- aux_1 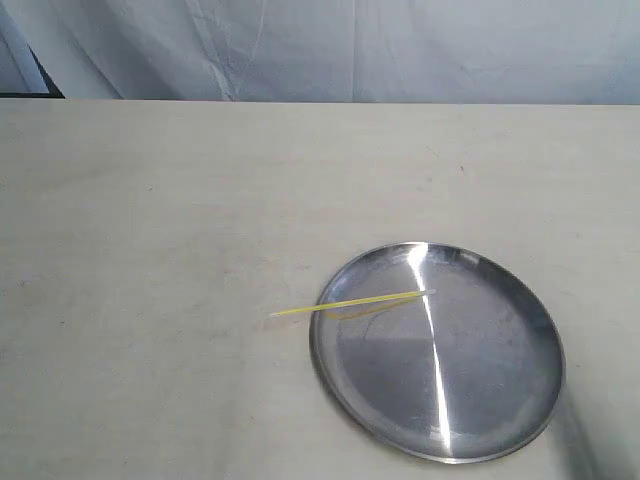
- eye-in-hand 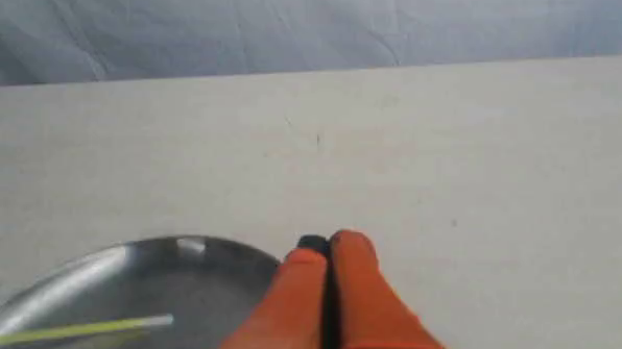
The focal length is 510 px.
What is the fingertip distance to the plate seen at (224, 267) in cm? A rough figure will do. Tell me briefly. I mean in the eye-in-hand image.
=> From the end effector fingertips to the plate seen at (224, 267) it is 29 centimeters.
